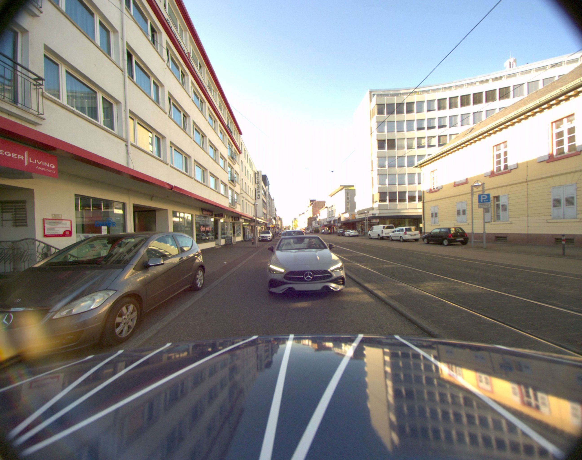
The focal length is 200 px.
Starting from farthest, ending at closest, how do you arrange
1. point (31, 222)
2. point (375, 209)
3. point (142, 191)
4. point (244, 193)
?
point (375, 209)
point (244, 193)
point (142, 191)
point (31, 222)

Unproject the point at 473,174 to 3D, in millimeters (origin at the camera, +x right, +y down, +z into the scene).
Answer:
(15976, -5097, 17955)

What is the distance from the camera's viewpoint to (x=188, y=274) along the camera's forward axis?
4.90m

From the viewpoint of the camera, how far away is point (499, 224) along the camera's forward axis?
626 inches

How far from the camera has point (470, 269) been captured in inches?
288

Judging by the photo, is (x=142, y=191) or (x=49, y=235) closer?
(x=49, y=235)

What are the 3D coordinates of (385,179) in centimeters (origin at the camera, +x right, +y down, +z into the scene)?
(1705, -966, 3724)

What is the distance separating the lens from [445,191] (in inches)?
838

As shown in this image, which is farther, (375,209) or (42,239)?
(375,209)

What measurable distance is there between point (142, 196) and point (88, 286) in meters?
7.97

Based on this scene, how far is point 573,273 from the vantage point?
6851 millimetres

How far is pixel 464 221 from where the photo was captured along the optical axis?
19.0 meters

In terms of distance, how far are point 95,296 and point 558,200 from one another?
2132 cm

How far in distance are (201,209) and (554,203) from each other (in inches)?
914

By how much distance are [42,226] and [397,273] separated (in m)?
10.5

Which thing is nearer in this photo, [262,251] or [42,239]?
[42,239]

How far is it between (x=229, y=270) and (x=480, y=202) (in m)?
16.2

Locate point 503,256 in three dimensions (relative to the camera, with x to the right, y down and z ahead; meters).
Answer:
(11.32, 1.27, 10.92)

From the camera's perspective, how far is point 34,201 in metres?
5.26

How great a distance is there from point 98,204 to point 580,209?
76.9ft

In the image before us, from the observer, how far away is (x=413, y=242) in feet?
70.5

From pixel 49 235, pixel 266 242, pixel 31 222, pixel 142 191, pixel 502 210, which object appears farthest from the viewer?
pixel 266 242

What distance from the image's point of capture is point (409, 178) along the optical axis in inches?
1462
